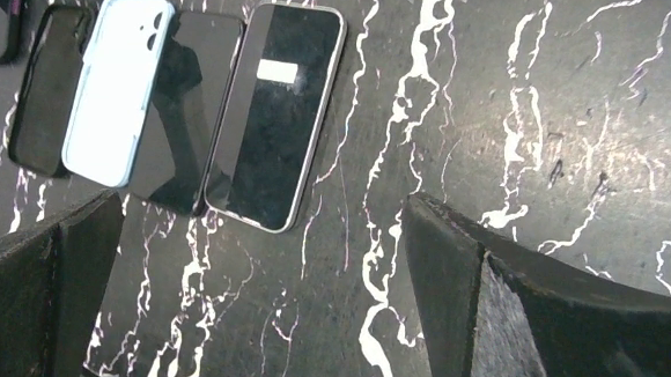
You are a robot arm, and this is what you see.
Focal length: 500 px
The longest visible dimension of the glossy phone at [296, 34] is 145 mm.
From the glossy phone at [296, 34] to the black phone case at [51, 79] it is 247 mm.
The range from the camera to the light blue case at [135, 15] is 406 mm.
Checking the glossy phone at [296, 34] against the black phone case at [51, 79], the one with less depth is the glossy phone.
